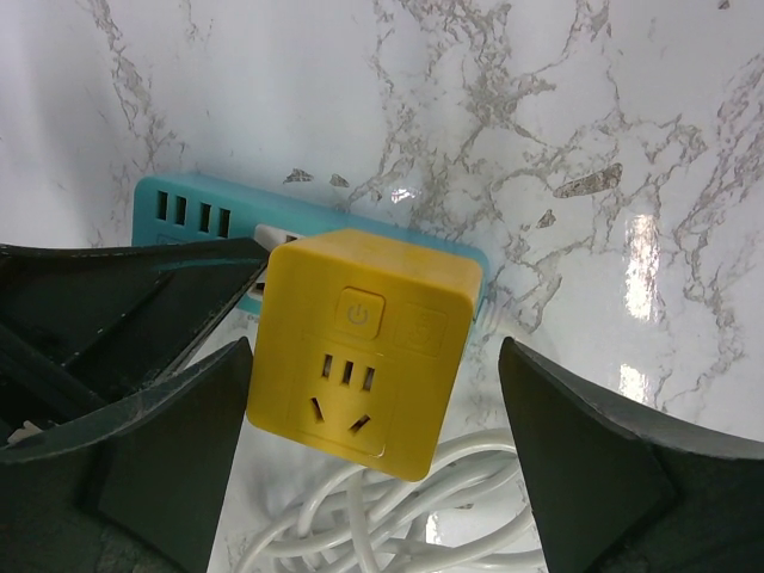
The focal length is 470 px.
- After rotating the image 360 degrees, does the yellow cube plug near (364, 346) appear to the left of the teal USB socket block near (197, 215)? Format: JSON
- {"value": "no"}
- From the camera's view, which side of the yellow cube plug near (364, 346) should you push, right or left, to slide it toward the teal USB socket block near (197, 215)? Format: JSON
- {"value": "right"}
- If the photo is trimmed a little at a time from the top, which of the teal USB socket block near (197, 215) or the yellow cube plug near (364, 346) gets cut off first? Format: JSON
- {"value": "the teal USB socket block"}
